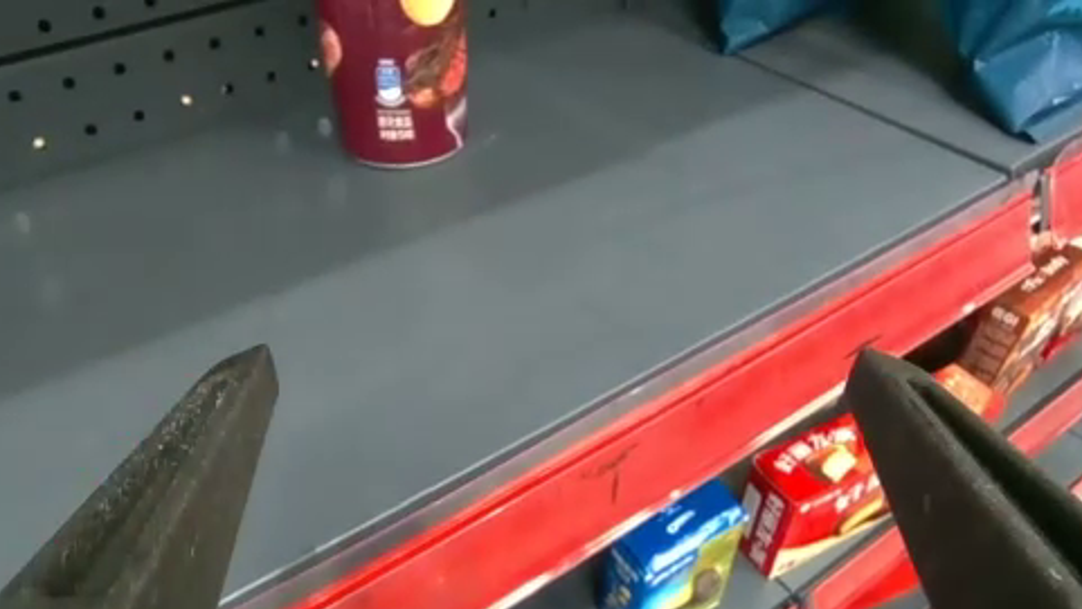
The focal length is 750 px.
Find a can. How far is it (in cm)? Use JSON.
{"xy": [392, 41], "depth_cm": 30.3}
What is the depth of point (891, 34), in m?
0.441
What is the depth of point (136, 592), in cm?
8.0
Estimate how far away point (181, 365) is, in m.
0.258
